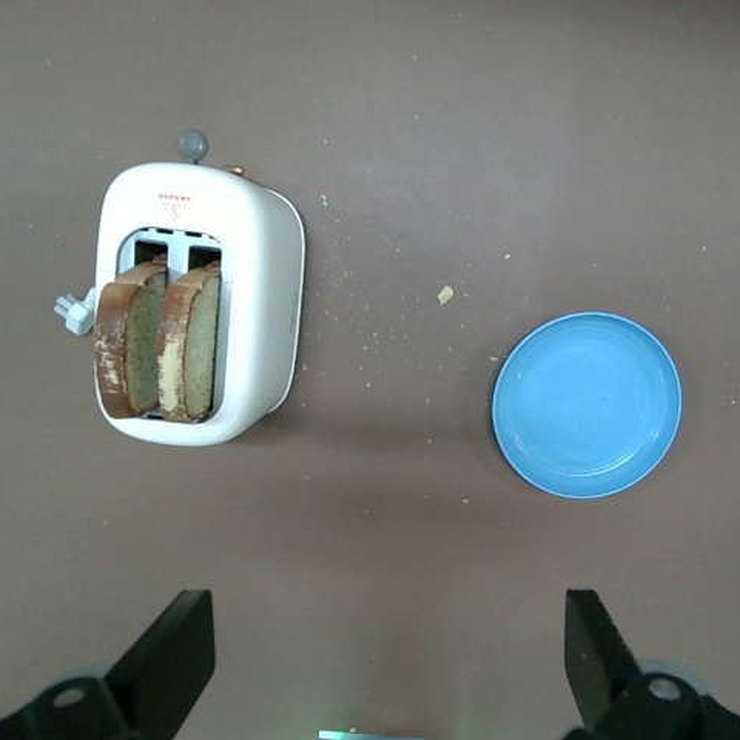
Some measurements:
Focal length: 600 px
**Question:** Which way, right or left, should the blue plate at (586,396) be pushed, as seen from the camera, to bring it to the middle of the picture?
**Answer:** Left

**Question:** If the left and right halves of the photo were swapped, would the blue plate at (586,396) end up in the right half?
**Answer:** No

